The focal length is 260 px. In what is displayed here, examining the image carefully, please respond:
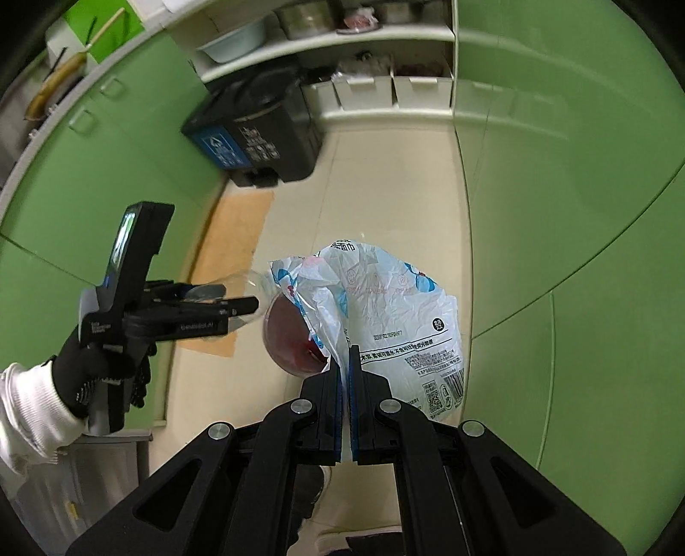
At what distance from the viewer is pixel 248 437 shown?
7.2cm

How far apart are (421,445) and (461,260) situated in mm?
700

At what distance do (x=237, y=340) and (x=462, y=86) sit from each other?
1.04 metres

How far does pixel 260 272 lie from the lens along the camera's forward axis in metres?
0.80

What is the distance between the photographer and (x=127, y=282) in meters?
0.14

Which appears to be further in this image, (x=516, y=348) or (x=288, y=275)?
(x=516, y=348)

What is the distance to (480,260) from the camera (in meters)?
0.55

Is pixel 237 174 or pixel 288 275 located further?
pixel 237 174

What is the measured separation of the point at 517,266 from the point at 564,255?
0.14 m

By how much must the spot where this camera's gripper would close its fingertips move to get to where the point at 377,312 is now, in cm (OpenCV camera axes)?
(1.7, -2.4, 1.9)

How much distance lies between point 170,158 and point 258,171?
34.6 cm

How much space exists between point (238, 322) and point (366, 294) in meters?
0.14

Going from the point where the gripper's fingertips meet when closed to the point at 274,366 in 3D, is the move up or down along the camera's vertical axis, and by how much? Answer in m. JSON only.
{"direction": "down", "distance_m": 0.179}

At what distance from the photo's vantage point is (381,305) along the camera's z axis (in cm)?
15.1

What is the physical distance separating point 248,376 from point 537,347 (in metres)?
0.72

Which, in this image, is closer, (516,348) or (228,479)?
(228,479)

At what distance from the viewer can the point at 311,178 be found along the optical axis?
0.89 metres

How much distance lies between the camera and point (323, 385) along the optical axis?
0.10 metres

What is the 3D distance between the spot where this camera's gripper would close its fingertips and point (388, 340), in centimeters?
2.8

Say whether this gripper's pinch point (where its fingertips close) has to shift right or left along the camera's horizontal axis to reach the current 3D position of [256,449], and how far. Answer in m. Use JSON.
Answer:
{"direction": "left", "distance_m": 0.026}

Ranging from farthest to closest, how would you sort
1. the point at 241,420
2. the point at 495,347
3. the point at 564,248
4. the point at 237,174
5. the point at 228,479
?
1. the point at 237,174
2. the point at 241,420
3. the point at 495,347
4. the point at 564,248
5. the point at 228,479

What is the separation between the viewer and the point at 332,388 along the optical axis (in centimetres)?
9.4

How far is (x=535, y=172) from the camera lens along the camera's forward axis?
23.5cm

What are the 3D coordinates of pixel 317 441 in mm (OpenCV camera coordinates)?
(-9, 46, 70)

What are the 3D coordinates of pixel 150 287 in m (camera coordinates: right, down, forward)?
(-0.188, -0.003, 0.204)

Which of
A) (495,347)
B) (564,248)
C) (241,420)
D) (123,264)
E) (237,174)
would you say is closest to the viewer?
(123,264)

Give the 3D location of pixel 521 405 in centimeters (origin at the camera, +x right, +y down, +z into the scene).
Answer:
(21.4, 14.0, 24.5)
